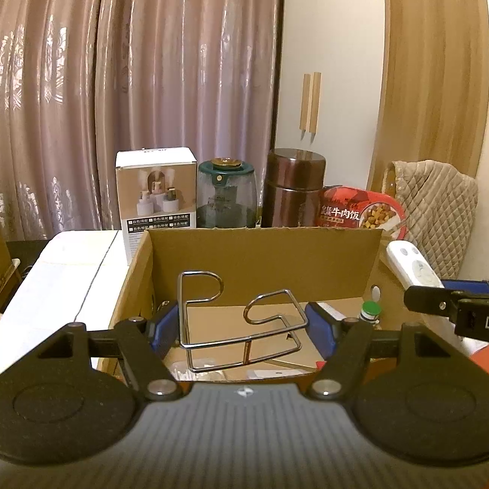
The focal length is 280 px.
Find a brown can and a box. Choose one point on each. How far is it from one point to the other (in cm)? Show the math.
Brown can: pixel (294, 173), depth ≈ 46.9 cm
Box: pixel (154, 180), depth ≈ 42.7 cm
Difference in the image plane ≈ 23.0 cm
Depth difference = 46.9 - 42.7 = 4.2 cm
Straight-line distance = √(difference in the image plane² + depth difference²) = √(23.0² + 4.2²) = 23.4 cm
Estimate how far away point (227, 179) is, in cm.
47.1
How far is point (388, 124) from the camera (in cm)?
58.2
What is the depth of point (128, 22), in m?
0.914
